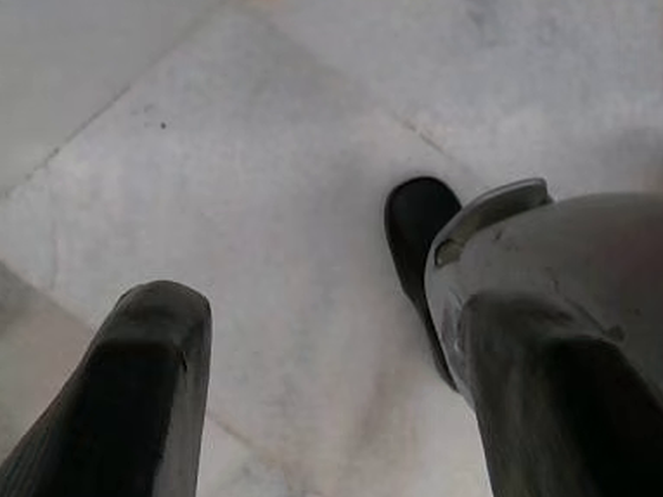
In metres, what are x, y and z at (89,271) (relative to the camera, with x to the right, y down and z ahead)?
(-0.225, 0.021, 0.640)

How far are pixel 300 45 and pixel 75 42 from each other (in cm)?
20.0

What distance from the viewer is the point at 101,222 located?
0.64 meters

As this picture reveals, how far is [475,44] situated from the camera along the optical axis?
61.3 cm

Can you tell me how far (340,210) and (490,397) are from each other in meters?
0.54

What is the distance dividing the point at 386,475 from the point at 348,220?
0.24 meters

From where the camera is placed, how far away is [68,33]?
61.6cm

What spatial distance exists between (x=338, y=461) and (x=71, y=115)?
40.0 cm

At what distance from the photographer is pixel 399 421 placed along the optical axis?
25.37 inches

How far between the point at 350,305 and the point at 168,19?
0.30 m

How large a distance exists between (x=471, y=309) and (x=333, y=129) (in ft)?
1.75

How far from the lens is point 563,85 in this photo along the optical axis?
0.62 metres

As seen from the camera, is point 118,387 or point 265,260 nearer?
point 118,387

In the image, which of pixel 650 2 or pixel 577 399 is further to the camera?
pixel 650 2

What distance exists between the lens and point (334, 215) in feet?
2.07

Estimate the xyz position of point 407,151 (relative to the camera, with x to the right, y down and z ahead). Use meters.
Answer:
(0.066, -0.084, 0.623)

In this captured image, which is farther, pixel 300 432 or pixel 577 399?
pixel 300 432

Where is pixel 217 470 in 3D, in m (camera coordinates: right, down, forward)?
(-0.109, 0.211, 0.656)

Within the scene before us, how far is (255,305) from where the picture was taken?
639mm

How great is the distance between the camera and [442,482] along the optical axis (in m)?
0.65

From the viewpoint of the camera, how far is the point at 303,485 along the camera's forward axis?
0.66 metres
